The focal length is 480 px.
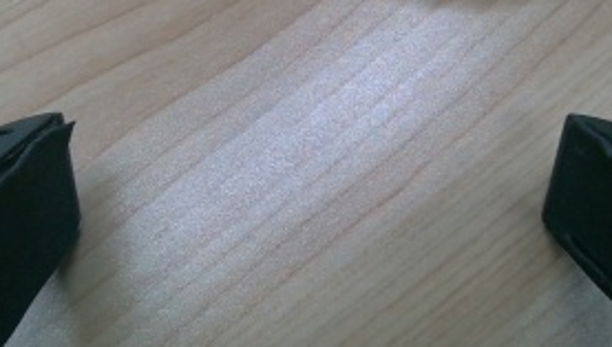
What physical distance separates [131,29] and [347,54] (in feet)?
0.171

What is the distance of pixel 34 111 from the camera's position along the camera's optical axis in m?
0.103

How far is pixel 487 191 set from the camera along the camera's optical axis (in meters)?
0.104

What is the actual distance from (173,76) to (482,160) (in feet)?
0.234

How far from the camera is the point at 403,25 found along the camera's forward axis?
115mm

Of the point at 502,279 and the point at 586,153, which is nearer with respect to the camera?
the point at 586,153

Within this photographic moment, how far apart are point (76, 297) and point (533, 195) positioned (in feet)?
0.313

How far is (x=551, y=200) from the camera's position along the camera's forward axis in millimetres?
98

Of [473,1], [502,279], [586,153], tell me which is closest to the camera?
[586,153]

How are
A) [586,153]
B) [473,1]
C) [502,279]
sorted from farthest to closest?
[473,1]
[502,279]
[586,153]

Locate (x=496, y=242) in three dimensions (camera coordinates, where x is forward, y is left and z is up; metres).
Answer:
(0.101, -0.038, -0.014)

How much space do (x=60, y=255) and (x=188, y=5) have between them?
6.5 centimetres

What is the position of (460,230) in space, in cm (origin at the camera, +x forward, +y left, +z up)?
(10.1, -3.2, -1.2)

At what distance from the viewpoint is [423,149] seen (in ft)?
0.348

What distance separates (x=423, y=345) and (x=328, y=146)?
4.3cm

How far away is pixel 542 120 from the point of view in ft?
0.360

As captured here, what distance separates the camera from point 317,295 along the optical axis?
0.313ft

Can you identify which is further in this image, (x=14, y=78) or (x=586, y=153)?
(x=14, y=78)

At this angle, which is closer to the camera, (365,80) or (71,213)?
(71,213)

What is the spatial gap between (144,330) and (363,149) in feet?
0.188

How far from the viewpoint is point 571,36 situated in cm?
11.7

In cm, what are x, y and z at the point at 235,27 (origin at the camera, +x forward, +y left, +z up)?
(11.2, 1.7, 3.5)

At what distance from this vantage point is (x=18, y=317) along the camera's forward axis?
0.230 feet
